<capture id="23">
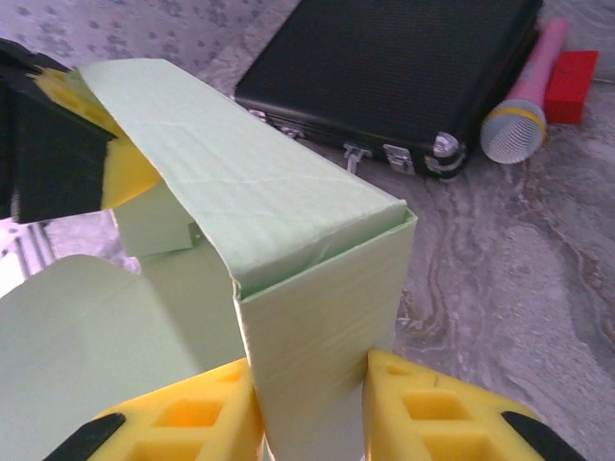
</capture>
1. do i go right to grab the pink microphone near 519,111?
yes
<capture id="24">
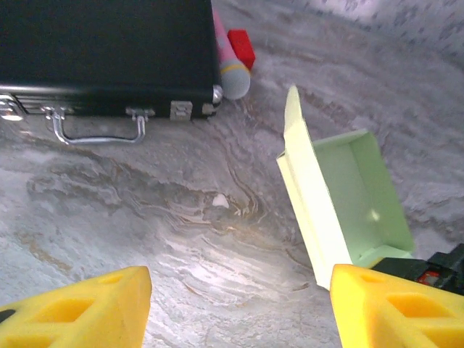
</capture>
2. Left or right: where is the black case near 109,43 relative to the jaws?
left
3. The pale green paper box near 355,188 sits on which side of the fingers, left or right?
right
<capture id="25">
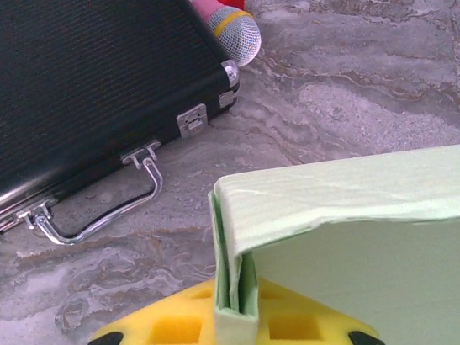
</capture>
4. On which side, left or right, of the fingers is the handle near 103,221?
left
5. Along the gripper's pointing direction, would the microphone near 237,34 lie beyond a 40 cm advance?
no
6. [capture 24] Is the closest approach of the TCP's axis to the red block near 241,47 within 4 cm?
no
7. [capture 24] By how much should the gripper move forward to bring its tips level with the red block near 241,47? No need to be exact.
around 42 cm
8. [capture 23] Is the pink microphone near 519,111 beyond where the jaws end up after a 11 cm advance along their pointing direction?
yes
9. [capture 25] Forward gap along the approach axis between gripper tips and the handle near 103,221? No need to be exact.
around 17 cm
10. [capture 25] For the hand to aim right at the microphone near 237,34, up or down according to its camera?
up
